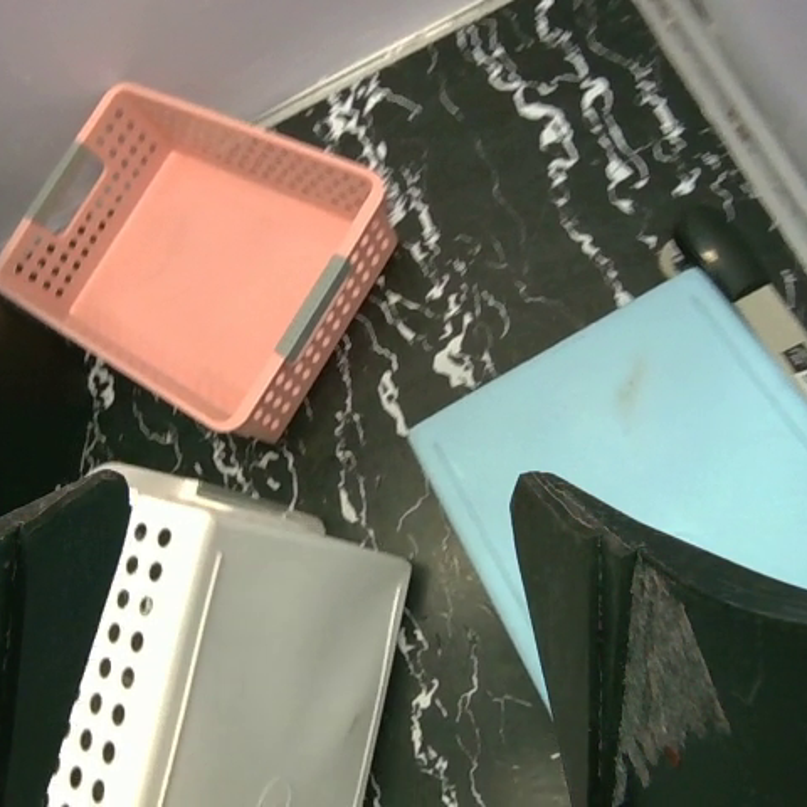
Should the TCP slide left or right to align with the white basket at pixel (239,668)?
left
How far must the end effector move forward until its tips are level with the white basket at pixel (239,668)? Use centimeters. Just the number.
1.6
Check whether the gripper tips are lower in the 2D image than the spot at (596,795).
no
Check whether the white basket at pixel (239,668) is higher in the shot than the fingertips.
no
